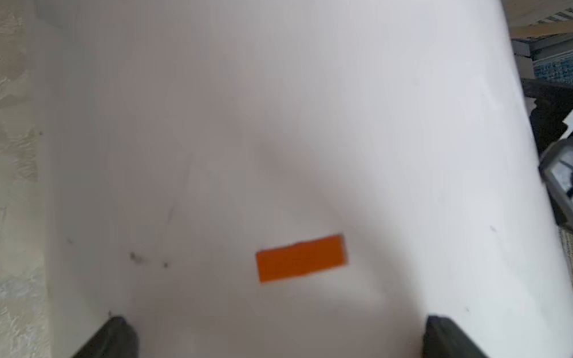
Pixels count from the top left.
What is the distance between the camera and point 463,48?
11.0cm
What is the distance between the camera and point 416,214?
10.2cm
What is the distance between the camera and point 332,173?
9.8cm
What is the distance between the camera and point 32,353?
26.8cm
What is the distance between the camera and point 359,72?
9.7cm
